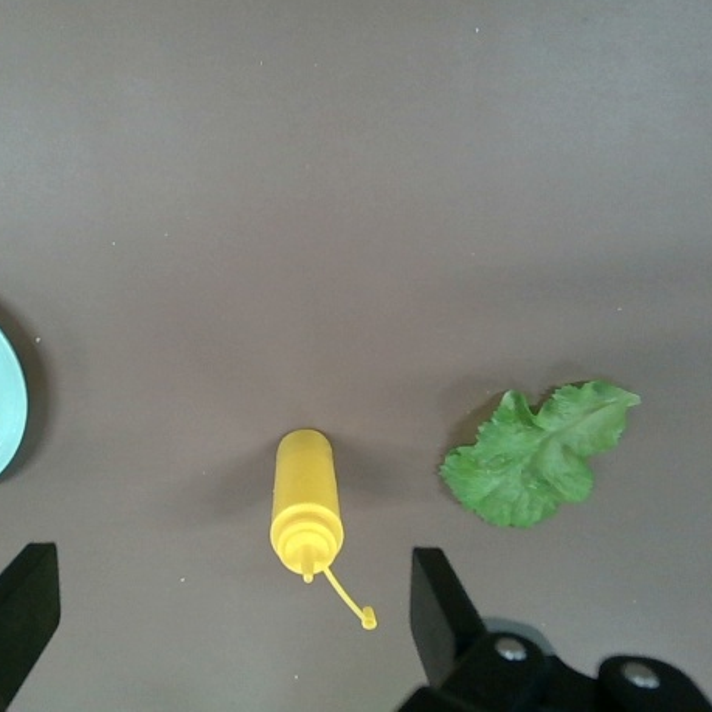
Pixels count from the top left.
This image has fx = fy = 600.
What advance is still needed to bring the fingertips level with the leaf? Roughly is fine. 334 mm along the approach axis.
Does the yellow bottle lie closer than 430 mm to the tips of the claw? yes
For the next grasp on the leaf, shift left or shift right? Right, as far as I can tell.
